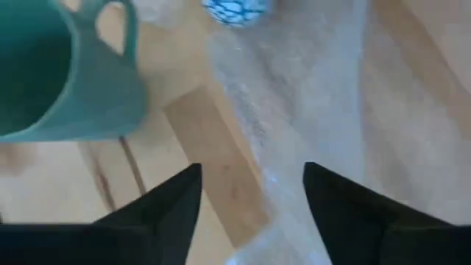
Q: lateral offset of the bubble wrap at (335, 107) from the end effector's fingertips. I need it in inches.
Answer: right: 2.9
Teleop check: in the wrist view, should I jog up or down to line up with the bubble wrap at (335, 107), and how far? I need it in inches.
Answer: up: 0.2
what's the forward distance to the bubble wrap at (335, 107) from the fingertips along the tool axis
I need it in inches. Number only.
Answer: 3.9
